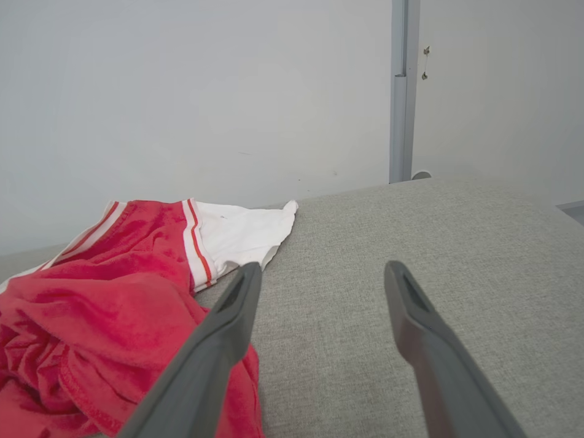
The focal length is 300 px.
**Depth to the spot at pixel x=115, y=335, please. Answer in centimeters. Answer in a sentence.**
The camera is separated from the spot at pixel x=115, y=335 by 16.3 cm.

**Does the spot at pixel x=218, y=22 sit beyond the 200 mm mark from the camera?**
yes

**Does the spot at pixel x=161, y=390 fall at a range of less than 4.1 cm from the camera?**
no

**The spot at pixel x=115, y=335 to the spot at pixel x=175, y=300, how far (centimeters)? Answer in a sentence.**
The straight-line distance between the spot at pixel x=115, y=335 and the spot at pixel x=175, y=300 is 3.4 cm.

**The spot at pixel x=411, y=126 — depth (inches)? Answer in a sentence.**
Seen from the camera, the spot at pixel x=411, y=126 lies at a depth of 20.8 in.

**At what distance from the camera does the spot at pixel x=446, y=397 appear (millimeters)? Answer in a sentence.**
The spot at pixel x=446, y=397 sits 59 mm from the camera.

